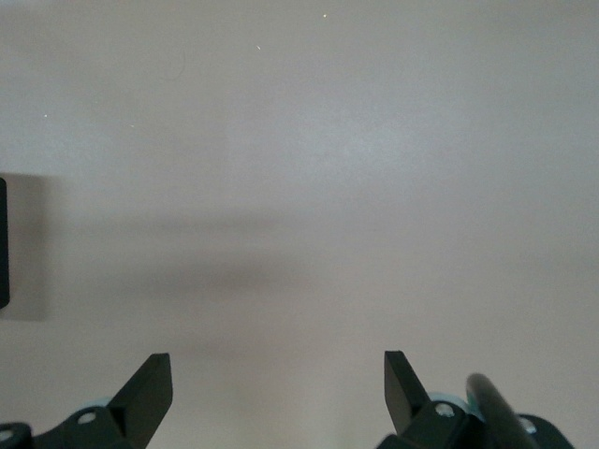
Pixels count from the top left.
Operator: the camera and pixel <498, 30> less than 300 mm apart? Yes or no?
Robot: No
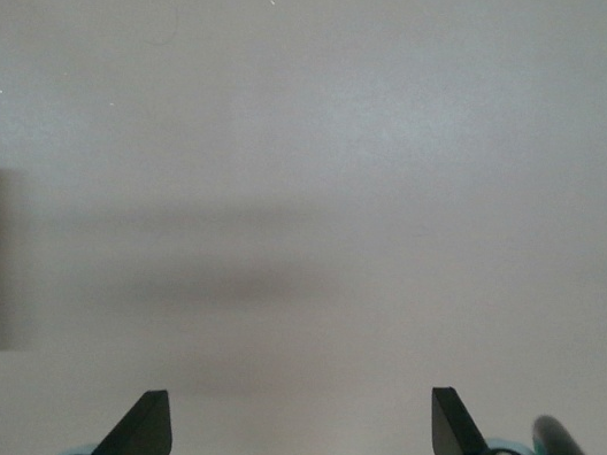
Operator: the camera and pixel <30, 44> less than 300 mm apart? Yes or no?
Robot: No
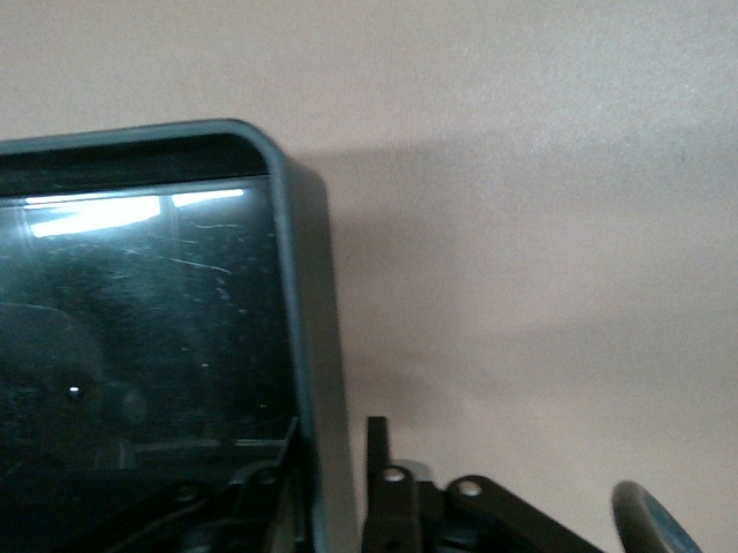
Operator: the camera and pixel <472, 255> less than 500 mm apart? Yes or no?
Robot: Yes
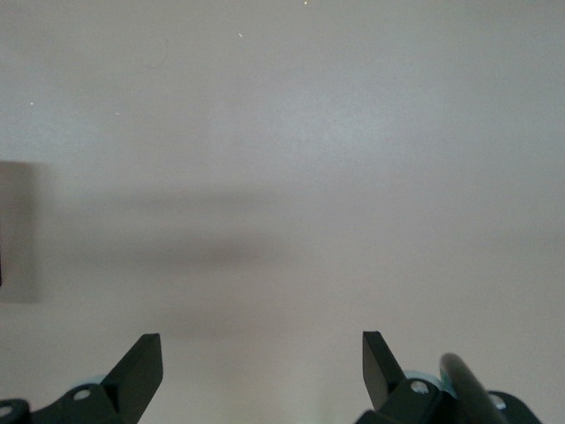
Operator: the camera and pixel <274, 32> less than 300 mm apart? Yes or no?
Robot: No
